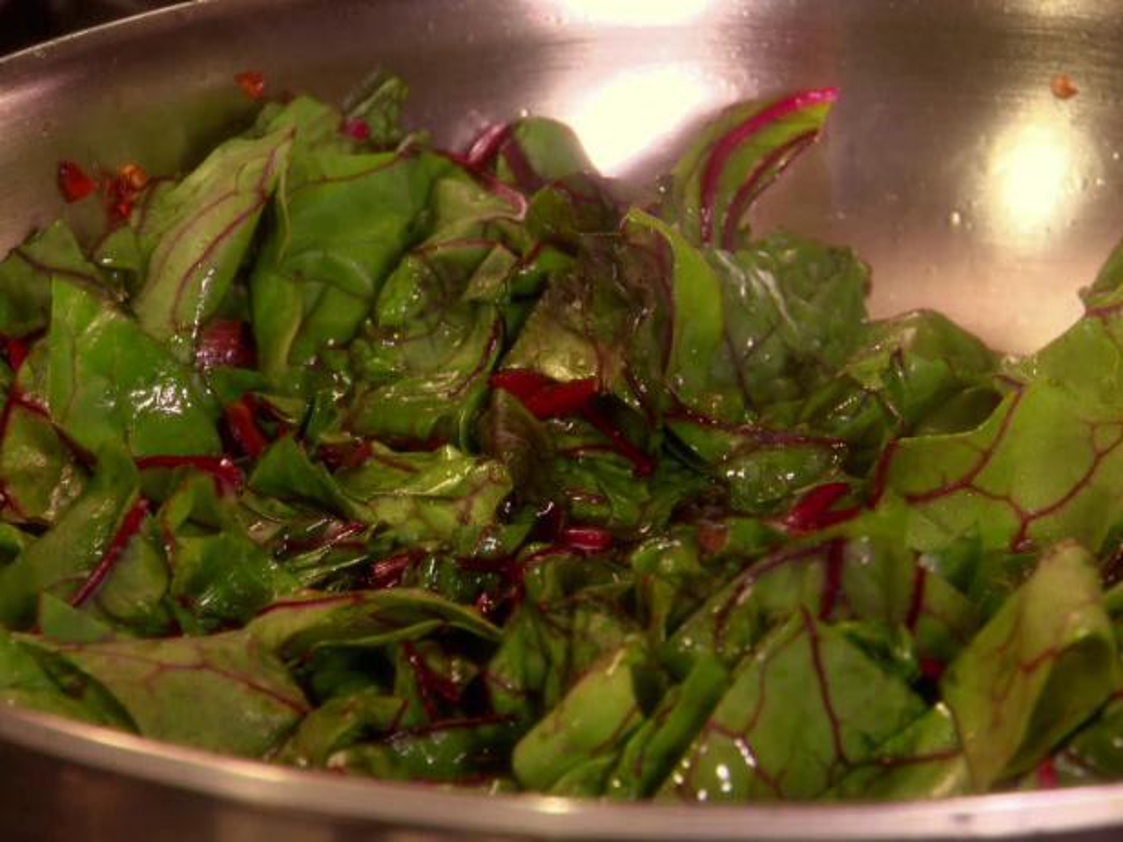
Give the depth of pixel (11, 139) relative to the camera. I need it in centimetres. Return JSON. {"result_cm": 56.5}
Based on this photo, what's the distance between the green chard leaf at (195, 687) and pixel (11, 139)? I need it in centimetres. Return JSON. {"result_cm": 18.5}
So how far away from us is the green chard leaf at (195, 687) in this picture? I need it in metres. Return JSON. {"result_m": 0.444}
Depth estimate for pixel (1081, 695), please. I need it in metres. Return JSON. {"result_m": 0.423}
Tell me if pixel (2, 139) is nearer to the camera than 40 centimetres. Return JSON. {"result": false}
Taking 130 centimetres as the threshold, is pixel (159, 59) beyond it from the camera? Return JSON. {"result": false}
